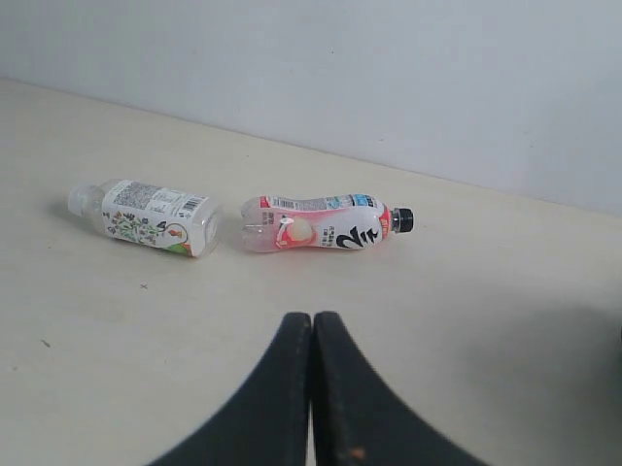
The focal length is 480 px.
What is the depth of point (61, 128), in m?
0.792
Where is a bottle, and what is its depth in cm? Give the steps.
Pixel: (167, 218)
Edges: (68, 198), (216, 230)
Size in the image = sqrt((216 - 68)^2 + (230 - 198)^2) = 151 px
True size: about 18.4 cm
Distance = focal length * true size / size in the image = 480 * 18.4 / 151 = 58.5 cm
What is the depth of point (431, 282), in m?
0.561
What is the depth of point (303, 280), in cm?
54.8
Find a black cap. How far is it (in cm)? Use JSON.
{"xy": [406, 217], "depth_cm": 58.9}
